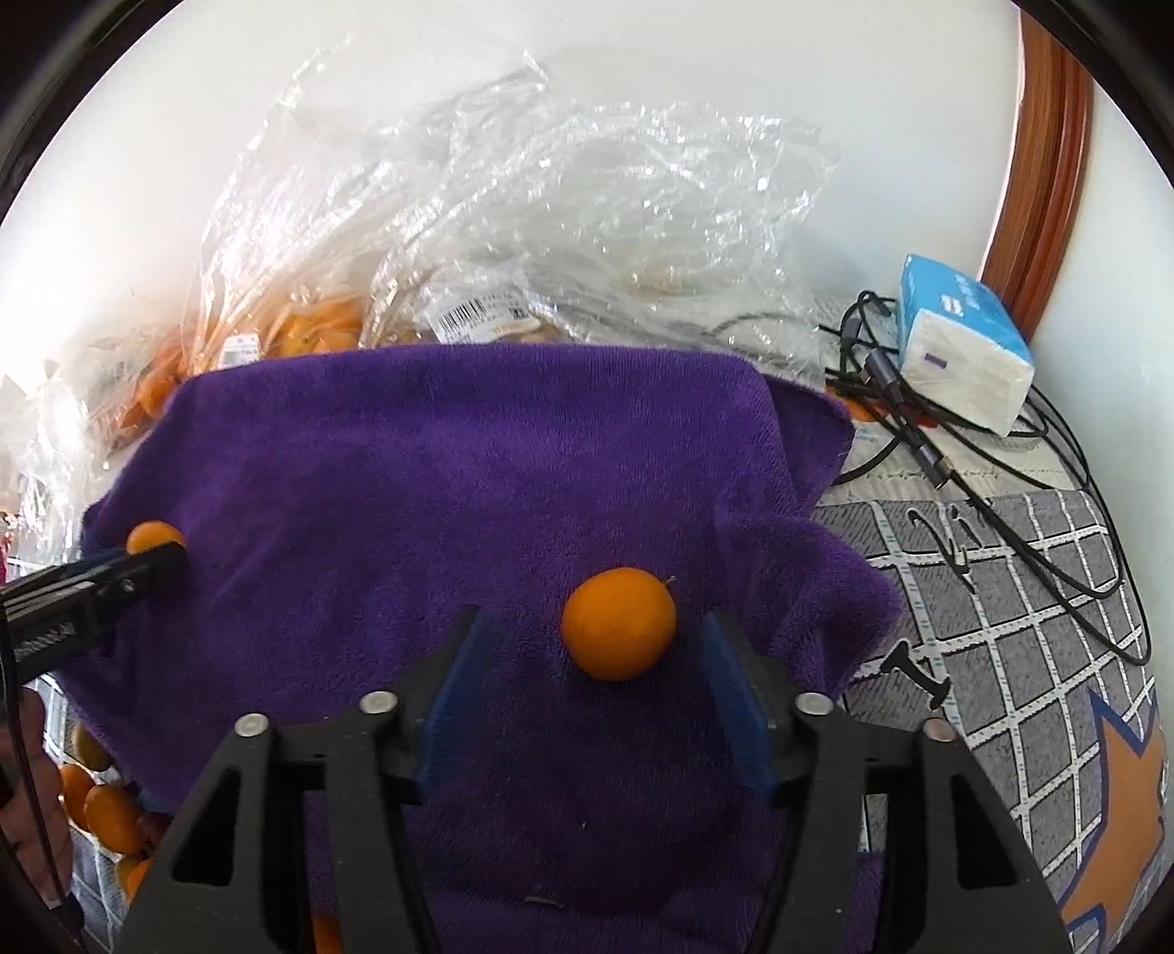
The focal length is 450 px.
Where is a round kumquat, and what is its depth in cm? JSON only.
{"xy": [618, 622], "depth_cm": 11.5}
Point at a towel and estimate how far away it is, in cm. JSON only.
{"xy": [441, 455], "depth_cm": 18.6}
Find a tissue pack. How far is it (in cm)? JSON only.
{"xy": [962, 345], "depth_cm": 18.2}
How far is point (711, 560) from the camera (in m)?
0.152
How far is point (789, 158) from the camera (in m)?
0.183
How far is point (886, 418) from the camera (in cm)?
20.9
